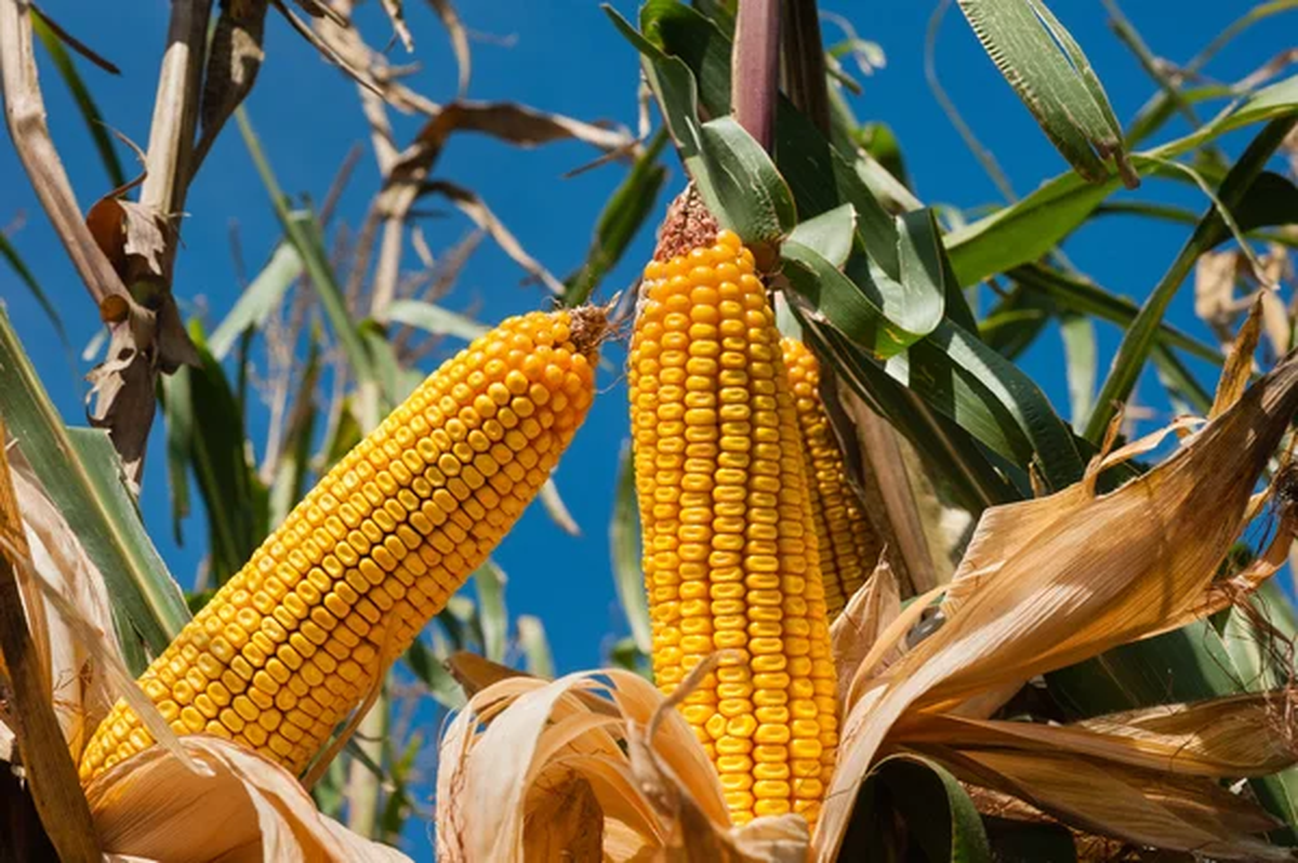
Prompt: Measure the width of the corn cob @ [730, 524] from the image. Measure in cm.
Response: 4.9 cm

Prompt: Work out how far the corn cob @ [730, 524] is from the camera's viewpoint. Measure in cm.
Response: 66.9 cm

Prompt: How far does the camera sit from the withered leaf blade @ [518, 126]? Measure in cm.
Response: 119.7 cm

